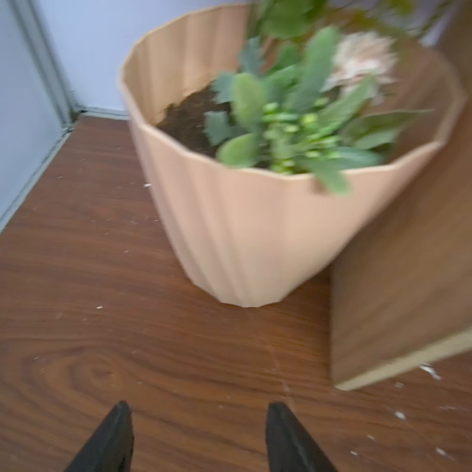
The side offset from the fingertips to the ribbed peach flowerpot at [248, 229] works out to 31 millimetres right.
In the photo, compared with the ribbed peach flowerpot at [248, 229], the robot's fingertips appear lower.
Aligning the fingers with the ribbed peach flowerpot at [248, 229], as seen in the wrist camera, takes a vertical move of 30 millimetres up.
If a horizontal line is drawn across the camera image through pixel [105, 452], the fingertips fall above it.
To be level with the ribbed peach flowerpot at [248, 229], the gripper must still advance 84 millimetres.
